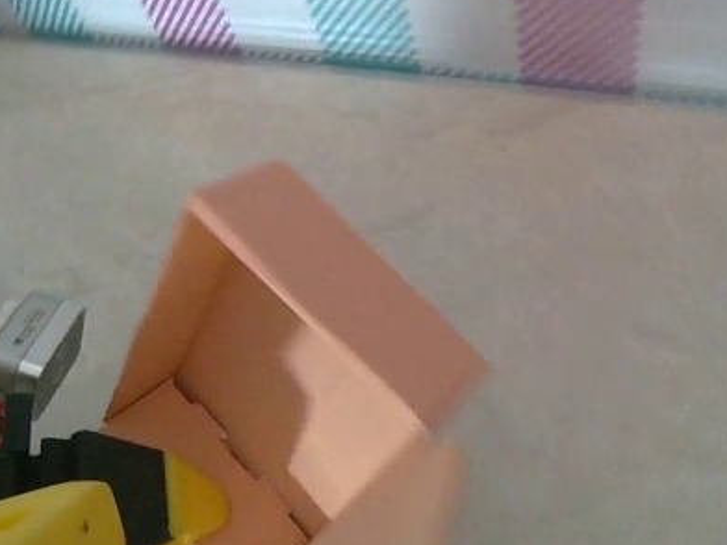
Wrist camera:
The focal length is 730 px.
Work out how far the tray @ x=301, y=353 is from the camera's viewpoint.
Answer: 28.1 centimetres.
